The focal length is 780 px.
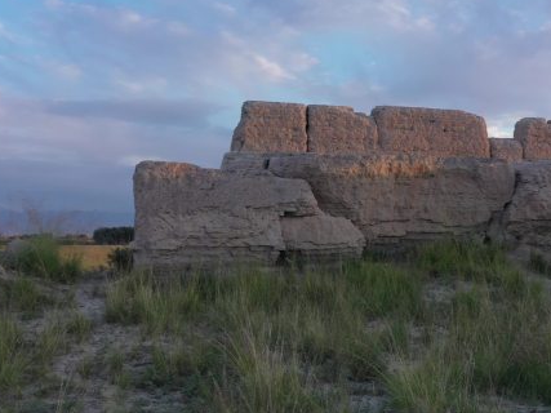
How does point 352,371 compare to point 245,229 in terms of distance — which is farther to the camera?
point 245,229

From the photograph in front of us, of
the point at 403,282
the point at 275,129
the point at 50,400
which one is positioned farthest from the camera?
the point at 275,129

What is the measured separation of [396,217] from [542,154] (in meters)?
4.55

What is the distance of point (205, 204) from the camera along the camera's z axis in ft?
22.3

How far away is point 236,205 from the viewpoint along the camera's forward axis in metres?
6.84

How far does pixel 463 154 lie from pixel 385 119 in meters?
1.17

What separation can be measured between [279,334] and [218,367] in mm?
548

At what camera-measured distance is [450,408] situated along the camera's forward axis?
143 inches

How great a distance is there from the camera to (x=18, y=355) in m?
4.60

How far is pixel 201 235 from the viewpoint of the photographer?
22.1 ft

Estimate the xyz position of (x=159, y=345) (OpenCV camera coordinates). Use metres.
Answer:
(-0.72, 0.87, 4.96)

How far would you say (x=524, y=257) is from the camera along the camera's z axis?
7.24 meters

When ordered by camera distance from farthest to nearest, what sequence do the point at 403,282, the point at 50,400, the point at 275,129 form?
the point at 275,129, the point at 403,282, the point at 50,400

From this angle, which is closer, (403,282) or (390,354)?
(390,354)

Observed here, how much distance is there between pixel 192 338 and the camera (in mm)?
5041

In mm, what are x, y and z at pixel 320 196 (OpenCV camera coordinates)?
(420, -90, 7229)

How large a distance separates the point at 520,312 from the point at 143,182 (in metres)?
3.40

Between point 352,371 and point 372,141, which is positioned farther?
point 372,141

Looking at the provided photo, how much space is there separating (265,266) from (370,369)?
2442 mm

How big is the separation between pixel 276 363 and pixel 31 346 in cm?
175

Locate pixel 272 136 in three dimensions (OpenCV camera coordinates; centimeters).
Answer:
(-3, -85, 944)

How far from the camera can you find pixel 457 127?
33.2ft

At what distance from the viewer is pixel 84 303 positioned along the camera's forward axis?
6.34 metres
